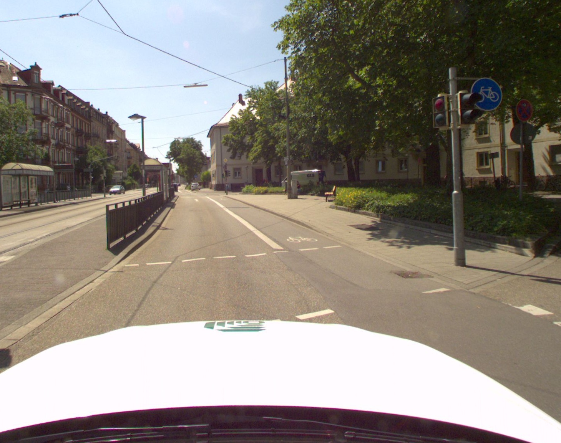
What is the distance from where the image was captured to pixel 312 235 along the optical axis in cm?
1109

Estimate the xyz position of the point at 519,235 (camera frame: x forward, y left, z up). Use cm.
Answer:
(859, -485, -23)

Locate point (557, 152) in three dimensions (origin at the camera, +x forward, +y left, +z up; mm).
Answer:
(33212, -21985, 5669)

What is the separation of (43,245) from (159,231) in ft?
12.5

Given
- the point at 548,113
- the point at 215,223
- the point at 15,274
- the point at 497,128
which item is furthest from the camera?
the point at 497,128

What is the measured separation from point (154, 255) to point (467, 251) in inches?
259

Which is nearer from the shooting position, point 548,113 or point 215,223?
point 215,223

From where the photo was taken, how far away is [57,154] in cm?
5702

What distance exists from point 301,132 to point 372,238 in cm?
1875

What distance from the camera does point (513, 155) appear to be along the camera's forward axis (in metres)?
36.9

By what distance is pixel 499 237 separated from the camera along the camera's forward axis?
8.81m

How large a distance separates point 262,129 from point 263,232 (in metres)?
30.4

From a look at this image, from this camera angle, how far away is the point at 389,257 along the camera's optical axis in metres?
8.13

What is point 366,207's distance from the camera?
15003 millimetres

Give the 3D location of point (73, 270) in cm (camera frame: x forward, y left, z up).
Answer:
(615, 361, -84)

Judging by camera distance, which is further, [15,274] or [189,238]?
[189,238]

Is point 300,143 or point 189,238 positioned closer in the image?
point 189,238

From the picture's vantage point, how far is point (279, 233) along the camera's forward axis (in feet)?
37.5

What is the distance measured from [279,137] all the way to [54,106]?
41604 mm

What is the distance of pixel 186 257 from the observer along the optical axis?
25.4 ft

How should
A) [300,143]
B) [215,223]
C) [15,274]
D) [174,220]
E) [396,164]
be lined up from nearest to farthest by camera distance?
[15,274] → [215,223] → [174,220] → [300,143] → [396,164]

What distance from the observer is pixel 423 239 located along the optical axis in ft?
32.8

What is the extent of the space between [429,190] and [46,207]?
73.8ft
